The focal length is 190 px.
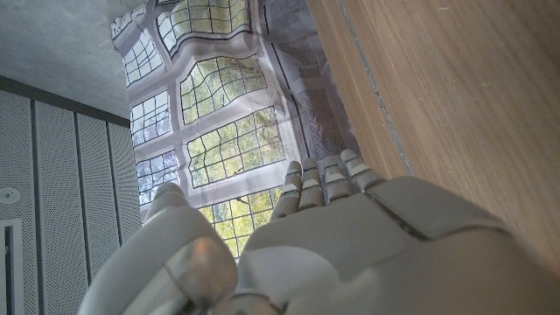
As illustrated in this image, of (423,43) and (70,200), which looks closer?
(423,43)

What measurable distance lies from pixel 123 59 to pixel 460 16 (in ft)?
3.85

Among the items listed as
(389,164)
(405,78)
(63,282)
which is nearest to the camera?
(405,78)

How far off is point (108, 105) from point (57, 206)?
2.289ft

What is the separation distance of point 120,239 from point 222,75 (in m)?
1.36

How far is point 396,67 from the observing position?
0.26 metres

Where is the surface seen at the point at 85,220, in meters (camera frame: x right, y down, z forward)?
(-1.160, 0.326, 1.186)

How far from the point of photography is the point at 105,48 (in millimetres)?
1050

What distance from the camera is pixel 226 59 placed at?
2.174 feet

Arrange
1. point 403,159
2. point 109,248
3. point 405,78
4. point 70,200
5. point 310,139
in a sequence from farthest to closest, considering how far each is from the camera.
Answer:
1. point 109,248
2. point 70,200
3. point 310,139
4. point 403,159
5. point 405,78

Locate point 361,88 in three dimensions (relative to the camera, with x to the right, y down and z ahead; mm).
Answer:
(182, -144, 411)

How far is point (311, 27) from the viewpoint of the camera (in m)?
0.68

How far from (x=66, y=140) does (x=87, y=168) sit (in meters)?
0.19

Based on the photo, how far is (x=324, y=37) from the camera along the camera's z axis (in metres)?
0.58

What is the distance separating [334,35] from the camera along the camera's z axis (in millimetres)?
482

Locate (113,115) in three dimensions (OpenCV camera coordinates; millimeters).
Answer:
(-1280, -338, 1533)

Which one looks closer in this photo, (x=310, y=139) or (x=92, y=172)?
(x=310, y=139)

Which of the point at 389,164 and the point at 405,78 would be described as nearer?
the point at 405,78

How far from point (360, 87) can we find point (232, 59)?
0.46 m

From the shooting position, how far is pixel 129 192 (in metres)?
1.50

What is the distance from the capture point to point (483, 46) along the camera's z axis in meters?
0.14

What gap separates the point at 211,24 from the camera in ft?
2.32

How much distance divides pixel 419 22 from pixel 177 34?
2.521ft
